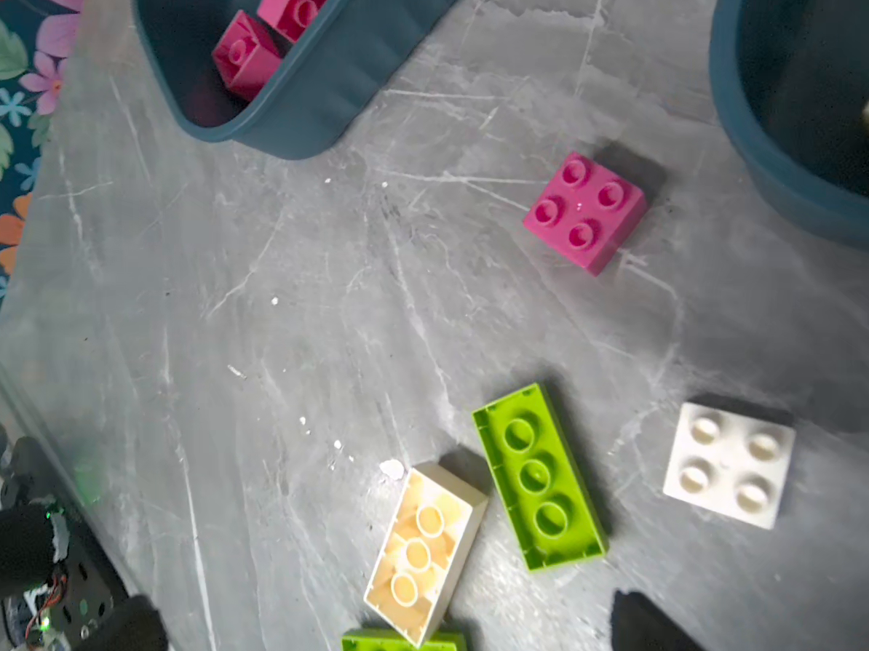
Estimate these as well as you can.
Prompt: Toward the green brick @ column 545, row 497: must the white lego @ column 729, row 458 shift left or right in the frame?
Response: Left.

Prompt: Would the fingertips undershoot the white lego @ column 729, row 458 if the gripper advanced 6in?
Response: No.

